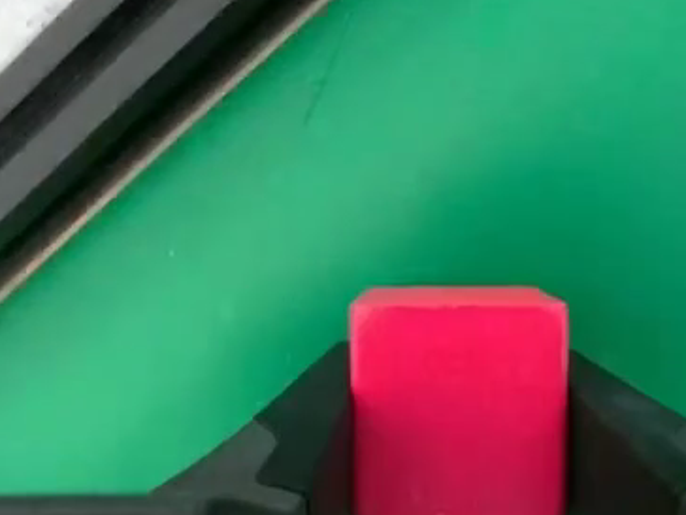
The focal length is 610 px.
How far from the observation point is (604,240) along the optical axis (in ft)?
0.336

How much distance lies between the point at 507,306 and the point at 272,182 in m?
0.053

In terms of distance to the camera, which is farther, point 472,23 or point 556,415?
point 472,23

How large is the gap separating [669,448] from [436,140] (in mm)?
64

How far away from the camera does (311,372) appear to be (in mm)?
92

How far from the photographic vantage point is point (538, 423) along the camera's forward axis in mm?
80

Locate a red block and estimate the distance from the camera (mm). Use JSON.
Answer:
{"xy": [458, 406], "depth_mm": 81}

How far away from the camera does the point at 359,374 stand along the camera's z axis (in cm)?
8.2

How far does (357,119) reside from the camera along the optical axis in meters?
0.111

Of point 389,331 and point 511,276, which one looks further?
point 511,276

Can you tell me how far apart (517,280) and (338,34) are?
54 millimetres

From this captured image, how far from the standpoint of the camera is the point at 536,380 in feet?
0.262

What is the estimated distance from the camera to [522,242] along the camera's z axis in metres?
0.105

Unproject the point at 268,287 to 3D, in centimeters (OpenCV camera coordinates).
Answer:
(-1.4, 0.6, 11.6)

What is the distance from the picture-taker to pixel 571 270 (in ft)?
0.341

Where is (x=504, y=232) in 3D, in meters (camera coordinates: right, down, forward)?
(0.029, -0.004, 0.106)

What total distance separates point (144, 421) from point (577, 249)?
8.9cm

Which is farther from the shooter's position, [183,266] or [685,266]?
[183,266]
